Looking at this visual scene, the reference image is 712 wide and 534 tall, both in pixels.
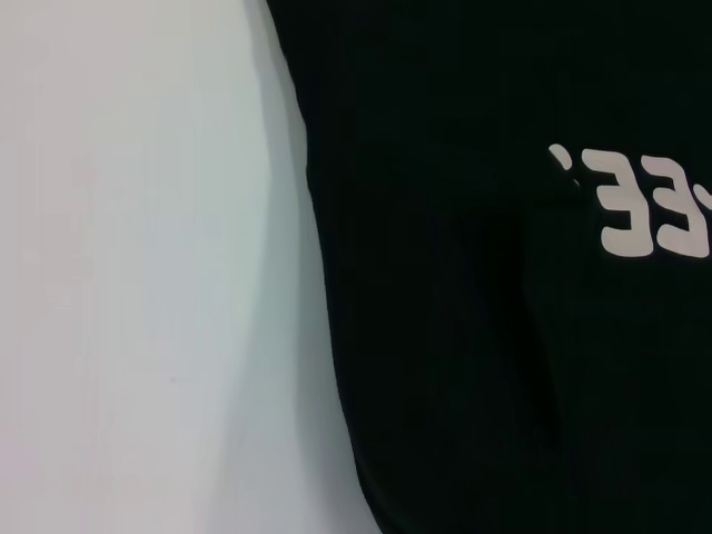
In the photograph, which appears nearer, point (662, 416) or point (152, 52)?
point (152, 52)

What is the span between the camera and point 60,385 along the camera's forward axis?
0.599ft

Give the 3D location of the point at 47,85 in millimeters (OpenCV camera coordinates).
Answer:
(-92, -57, 209)

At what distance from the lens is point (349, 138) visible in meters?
0.249

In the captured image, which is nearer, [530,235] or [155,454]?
[155,454]

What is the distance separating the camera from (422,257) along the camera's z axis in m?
0.242

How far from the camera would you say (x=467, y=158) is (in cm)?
27.6

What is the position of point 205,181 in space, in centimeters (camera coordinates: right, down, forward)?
(-4.7, -2.9, 22.3)

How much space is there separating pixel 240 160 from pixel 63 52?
0.207 ft

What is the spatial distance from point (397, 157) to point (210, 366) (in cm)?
10.7

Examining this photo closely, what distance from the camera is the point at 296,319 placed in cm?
22.2

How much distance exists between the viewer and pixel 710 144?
36.6cm

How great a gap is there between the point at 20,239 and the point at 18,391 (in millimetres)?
42

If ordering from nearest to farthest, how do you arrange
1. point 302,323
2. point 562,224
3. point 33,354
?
point 33,354, point 302,323, point 562,224

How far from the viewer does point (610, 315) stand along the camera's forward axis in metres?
0.283

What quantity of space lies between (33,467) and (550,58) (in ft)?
0.915

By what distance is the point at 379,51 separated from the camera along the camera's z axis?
272mm

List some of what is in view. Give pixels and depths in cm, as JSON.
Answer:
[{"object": "lettering", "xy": [639, 203], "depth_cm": 31.9}]
